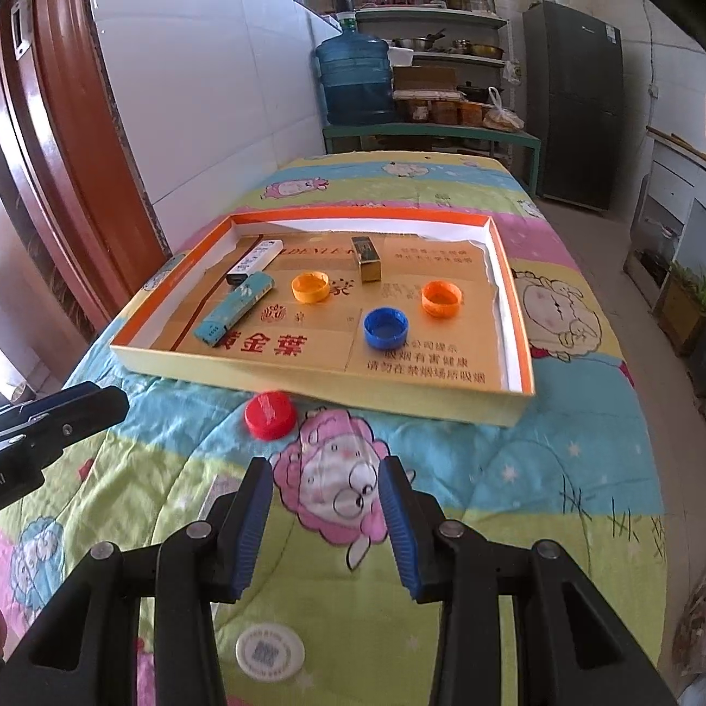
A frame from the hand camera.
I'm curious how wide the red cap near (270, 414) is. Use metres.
0.031 m or so.
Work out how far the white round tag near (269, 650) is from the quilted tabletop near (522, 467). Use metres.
They're about 0.159 m apart.
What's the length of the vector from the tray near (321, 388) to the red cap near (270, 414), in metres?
Best guess: 0.033 m.
